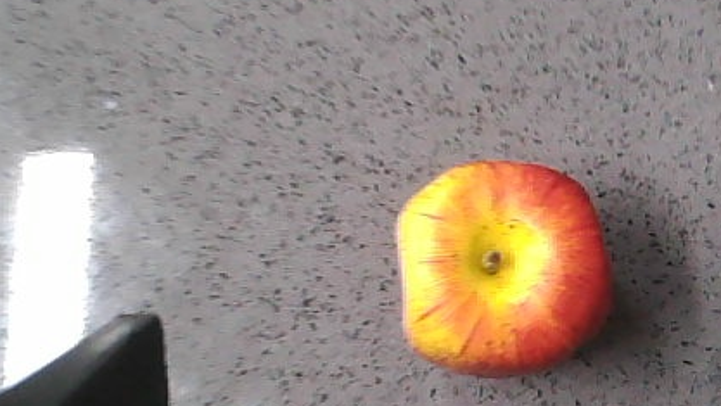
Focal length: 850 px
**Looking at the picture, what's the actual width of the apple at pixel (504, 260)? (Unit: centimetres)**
About 5.9 cm

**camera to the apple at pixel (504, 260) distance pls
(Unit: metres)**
About 0.249 m

